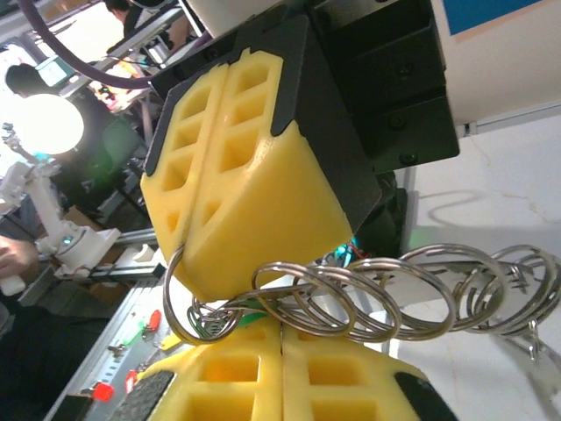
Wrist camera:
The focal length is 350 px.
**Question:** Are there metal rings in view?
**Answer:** Yes, there are several linked metal rings.

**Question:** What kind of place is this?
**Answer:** A robotics lab or workshop

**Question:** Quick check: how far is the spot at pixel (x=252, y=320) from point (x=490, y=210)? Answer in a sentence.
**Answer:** The estimated distance from point (x=490, y=210) to the spot at pixel (x=252, y=320) is 44.5 centimeters.

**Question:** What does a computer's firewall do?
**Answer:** Filters network traffic

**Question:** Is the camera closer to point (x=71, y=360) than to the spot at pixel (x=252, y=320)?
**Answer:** no

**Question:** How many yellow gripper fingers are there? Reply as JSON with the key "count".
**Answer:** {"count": 2}

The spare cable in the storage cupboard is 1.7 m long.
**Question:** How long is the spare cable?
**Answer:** The spare cable is 1.7 m long.

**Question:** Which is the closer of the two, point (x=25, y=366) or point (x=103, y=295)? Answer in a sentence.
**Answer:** The nearer to the camera, of point (x=25, y=366) and point (x=103, y=295), is point (x=25, y=366).

